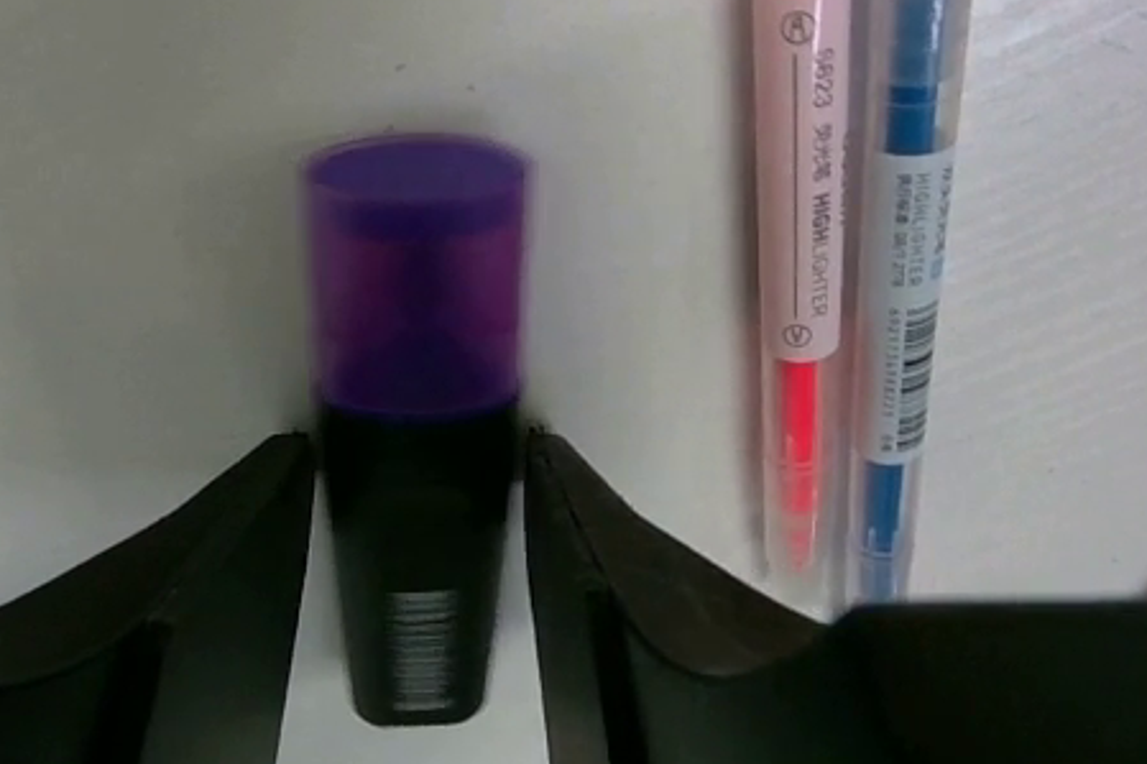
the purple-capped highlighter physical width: 0.027 metres
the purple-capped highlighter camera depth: 0.112 metres
